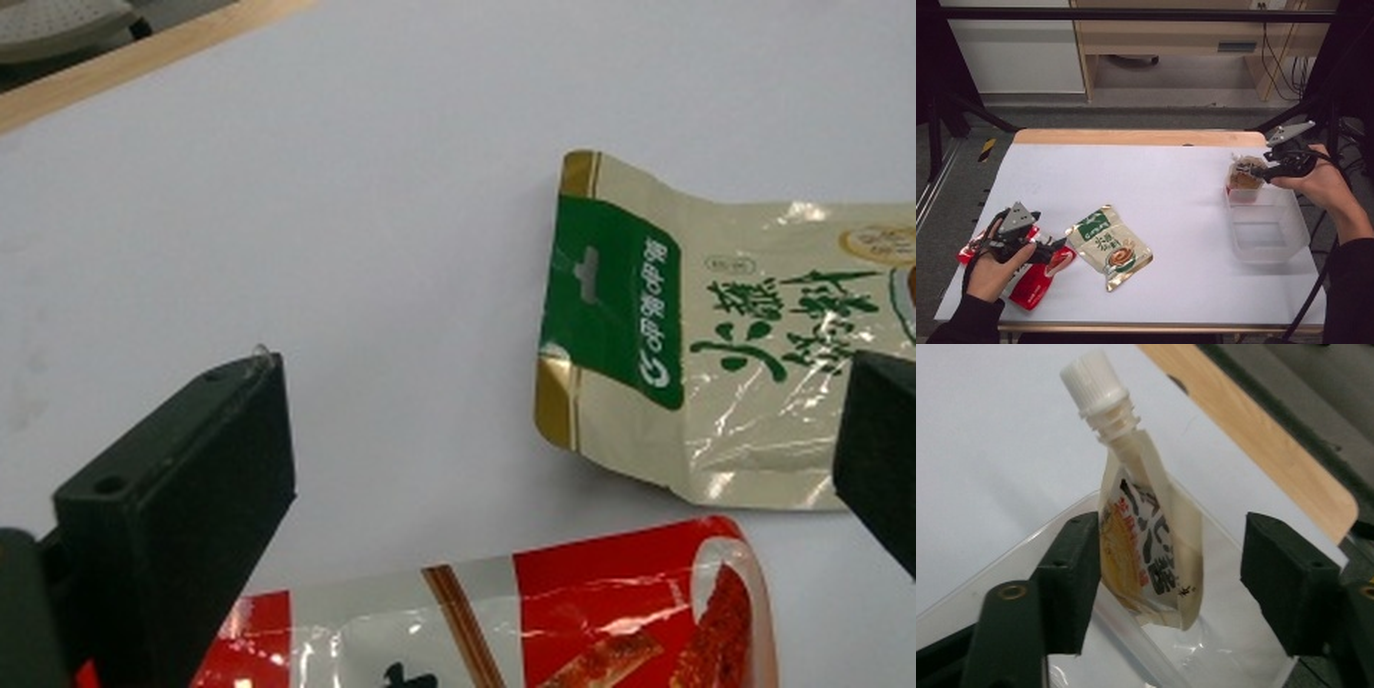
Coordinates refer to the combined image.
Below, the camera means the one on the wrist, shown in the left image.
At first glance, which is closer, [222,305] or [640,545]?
[640,545]

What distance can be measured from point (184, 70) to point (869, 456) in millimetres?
370

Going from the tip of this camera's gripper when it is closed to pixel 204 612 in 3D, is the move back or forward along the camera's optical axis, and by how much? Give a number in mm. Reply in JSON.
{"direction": "back", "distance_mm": 40}

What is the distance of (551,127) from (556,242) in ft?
0.34

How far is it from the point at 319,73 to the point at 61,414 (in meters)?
0.21

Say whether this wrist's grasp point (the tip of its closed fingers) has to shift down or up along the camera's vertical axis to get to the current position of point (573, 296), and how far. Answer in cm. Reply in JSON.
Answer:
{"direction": "up", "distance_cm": 2.2}

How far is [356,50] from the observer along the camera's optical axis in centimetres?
33.8

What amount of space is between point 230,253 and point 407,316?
0.08 m

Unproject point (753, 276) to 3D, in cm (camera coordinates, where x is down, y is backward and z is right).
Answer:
(-2.4, -21.1, 10.4)

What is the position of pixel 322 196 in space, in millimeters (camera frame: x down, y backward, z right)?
(-63, -267, -57)

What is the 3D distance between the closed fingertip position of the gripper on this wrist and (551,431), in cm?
4.6

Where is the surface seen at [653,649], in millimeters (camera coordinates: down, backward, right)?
(65, -130, 42)

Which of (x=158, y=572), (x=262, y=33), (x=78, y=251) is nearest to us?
(x=158, y=572)

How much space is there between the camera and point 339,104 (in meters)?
0.31

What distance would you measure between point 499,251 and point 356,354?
0.220 ft

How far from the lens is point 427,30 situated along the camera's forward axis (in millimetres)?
343

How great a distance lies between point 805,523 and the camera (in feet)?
0.53

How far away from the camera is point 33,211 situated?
0.928 ft

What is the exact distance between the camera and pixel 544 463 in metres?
0.18

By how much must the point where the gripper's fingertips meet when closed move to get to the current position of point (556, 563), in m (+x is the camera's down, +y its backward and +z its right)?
(0.046, -0.037, 0.008)

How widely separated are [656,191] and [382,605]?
0.17 metres

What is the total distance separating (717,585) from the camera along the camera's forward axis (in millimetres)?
137

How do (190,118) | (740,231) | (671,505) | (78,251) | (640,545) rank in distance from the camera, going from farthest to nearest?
(190,118) > (78,251) > (740,231) > (671,505) > (640,545)

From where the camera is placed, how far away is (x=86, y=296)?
247 millimetres

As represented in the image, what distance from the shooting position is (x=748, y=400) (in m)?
0.18

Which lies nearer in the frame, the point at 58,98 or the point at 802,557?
the point at 802,557

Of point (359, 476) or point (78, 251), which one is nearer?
point (359, 476)
